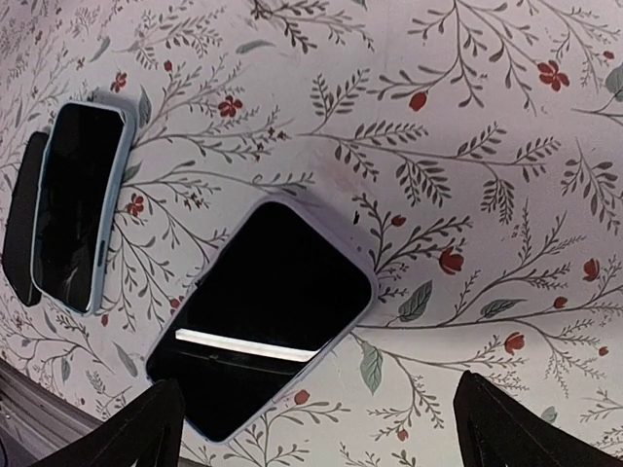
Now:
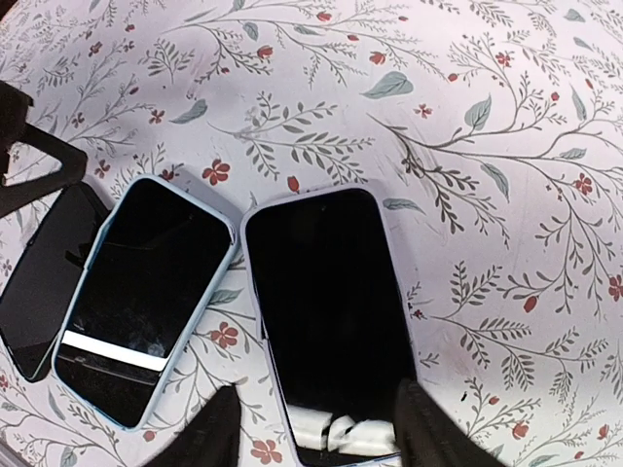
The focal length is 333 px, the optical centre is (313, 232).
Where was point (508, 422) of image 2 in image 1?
[429, 250]
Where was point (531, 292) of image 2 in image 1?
[415, 88]
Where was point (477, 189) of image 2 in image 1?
[327, 8]
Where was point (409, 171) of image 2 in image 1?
[257, 18]
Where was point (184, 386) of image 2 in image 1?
[117, 262]
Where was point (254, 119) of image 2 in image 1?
[140, 32]
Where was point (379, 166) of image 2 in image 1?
[231, 25]
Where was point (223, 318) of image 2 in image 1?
[132, 191]
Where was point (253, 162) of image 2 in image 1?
[141, 63]
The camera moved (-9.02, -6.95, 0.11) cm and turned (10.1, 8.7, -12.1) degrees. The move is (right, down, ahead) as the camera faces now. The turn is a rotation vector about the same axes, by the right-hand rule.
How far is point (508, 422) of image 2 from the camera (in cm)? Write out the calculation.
In image 1: (429, 250)
Lens distortion: too large to triangulate
Estimated depth ≈ 15.1 cm
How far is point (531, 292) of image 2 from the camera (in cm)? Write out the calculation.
In image 1: (415, 88)
Lens distortion: too large to triangulate
Estimated depth ≈ 16.4 cm
